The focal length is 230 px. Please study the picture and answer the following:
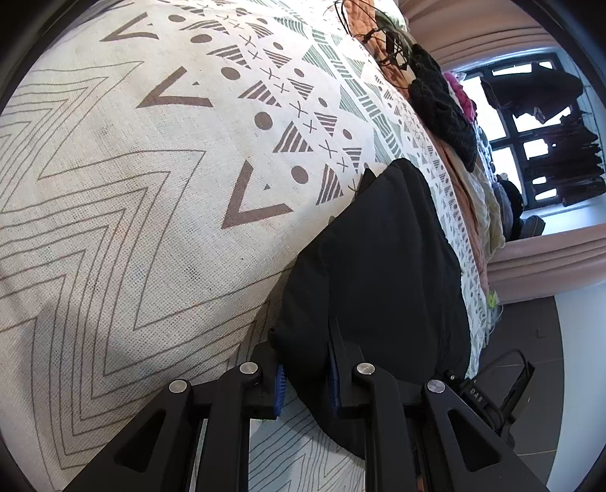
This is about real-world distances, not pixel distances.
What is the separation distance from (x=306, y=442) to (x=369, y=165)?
0.271m

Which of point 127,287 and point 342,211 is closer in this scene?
point 127,287

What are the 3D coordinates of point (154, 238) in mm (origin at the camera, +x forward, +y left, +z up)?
(83, 64, 10)

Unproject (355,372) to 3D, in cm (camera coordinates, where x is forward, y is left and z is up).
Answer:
(7.5, -1.8, -3.9)

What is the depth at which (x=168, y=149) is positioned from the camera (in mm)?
90

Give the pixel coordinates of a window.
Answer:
(503, 125)

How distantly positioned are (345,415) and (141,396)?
0.265 feet

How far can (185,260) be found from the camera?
0.092 metres

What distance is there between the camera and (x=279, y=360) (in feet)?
0.296

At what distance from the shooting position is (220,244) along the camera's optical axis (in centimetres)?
10.5

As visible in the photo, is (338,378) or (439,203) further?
(439,203)

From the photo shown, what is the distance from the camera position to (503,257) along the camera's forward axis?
1.208 metres

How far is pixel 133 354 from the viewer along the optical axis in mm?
69

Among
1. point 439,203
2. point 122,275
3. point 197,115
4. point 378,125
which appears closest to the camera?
point 122,275

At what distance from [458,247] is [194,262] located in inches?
27.04

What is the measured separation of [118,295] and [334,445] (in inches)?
6.61

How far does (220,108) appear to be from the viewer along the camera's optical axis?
0.368 ft

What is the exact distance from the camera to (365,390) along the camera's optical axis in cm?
7.0
